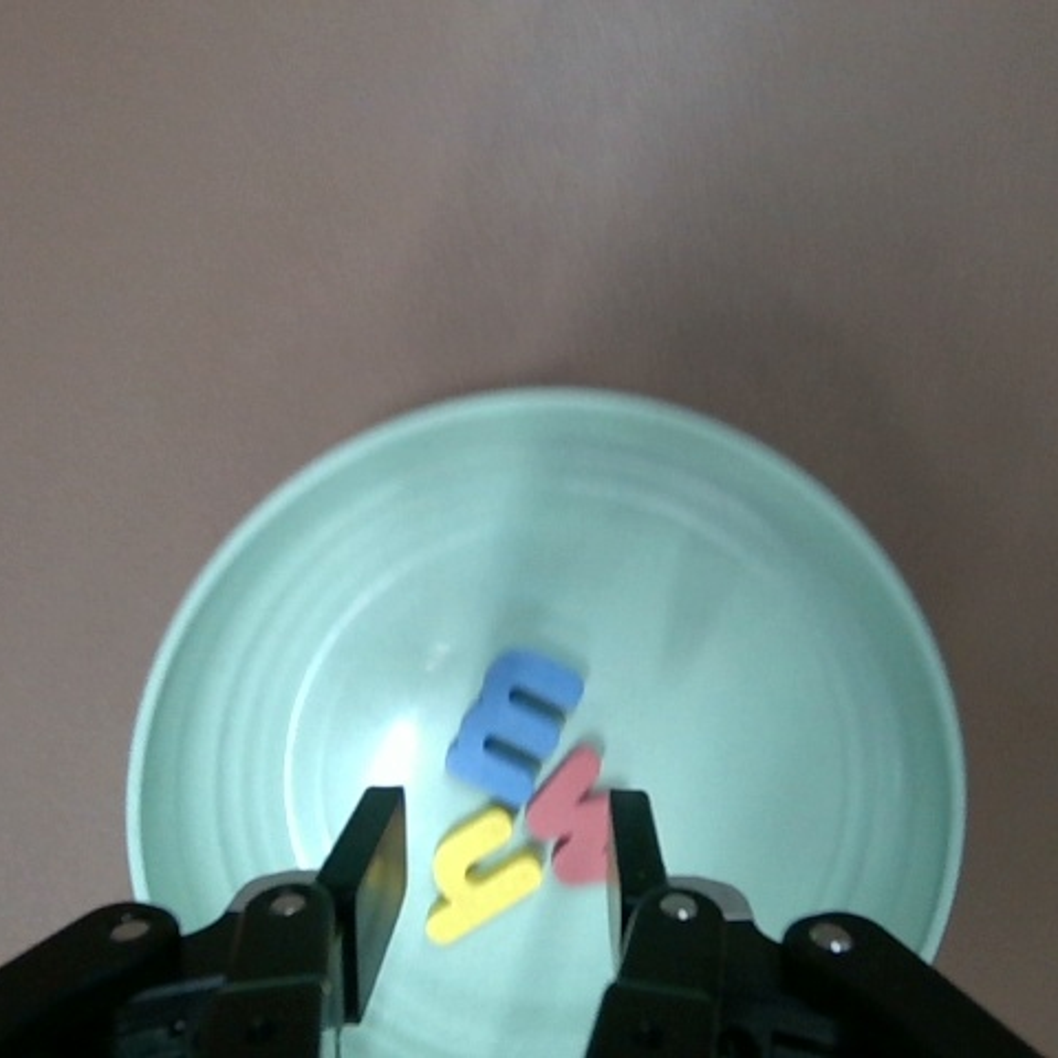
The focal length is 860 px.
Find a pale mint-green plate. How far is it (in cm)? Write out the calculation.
Location: (611, 534)
Edges: (128, 837), (917, 615)
Span in the image = sqrt((917 - 128)^2 + (837 - 615)^2) = 820 px
Real span: about 19.4 cm
Depth = focal length * real span / span in the image = 860 * 19.4 / 820 = 20.3 cm
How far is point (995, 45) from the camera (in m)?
0.23
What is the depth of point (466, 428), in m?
0.20
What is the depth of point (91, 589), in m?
0.22
